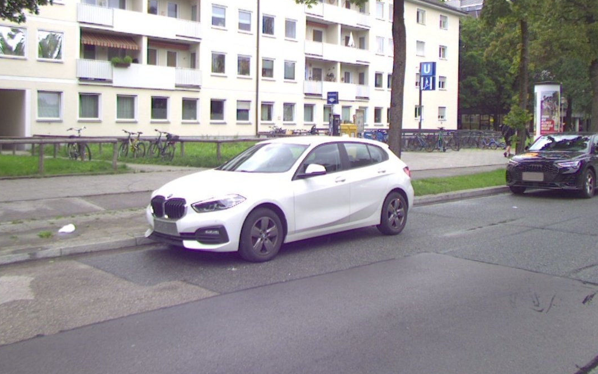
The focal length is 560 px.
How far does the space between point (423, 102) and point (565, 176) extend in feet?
132

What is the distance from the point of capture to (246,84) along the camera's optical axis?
36625 millimetres

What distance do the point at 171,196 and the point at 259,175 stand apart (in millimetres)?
1104

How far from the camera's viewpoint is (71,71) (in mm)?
27718

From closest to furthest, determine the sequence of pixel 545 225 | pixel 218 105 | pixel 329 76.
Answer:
1. pixel 545 225
2. pixel 218 105
3. pixel 329 76

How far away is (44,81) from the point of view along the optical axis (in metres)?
26.8

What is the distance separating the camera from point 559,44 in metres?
21.0

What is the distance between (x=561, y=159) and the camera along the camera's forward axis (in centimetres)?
1345

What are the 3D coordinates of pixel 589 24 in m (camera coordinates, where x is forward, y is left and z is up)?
(21.36, -10.90, 5.90)

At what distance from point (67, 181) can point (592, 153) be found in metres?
12.2

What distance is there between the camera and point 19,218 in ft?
27.2

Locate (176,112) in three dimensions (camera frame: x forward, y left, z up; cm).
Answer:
(3276, 740, 428)

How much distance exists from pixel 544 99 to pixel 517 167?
22.7 metres

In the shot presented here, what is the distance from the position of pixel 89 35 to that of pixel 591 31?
23.9 metres

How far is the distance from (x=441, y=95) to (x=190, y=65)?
96.0 feet

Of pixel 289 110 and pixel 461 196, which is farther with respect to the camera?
pixel 289 110

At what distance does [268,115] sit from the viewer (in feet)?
141

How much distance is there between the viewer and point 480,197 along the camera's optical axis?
13180mm

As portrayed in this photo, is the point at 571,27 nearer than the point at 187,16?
Yes

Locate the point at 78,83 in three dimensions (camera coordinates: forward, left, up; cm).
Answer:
(2806, 1163, 523)

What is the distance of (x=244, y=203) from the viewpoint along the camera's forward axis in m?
6.41

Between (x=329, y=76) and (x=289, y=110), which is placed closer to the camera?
(x=289, y=110)

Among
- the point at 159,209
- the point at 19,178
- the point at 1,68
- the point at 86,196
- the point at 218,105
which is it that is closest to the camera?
the point at 159,209
